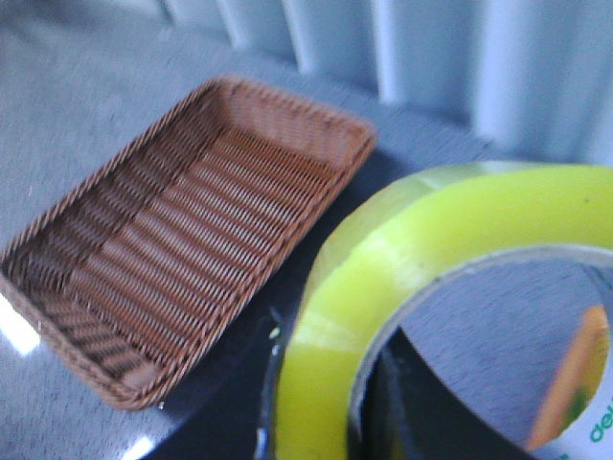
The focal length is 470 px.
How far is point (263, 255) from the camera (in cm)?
47.0
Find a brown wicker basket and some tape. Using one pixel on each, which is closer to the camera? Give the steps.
Brown wicker basket: at (192, 241), depth ≈ 49.9 cm
Tape: at (431, 231), depth ≈ 7.7 cm
Compare the depths: 7.7 < 49.9
Closer to the camera: tape
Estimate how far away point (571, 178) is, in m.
0.07
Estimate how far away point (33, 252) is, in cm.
47.5
